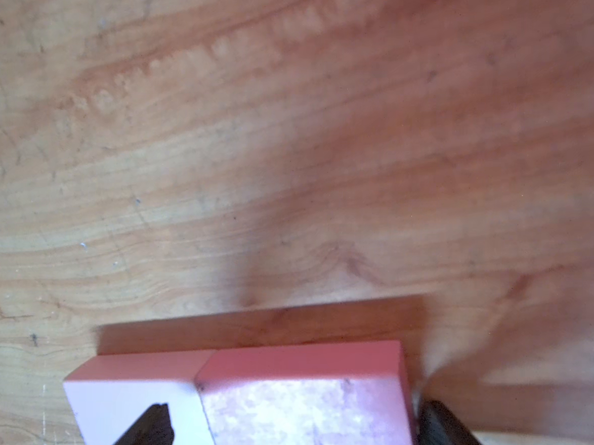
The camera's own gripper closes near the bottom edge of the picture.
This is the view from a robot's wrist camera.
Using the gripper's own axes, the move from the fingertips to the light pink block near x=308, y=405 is 2 mm right, 6 mm up and 1 mm forward.
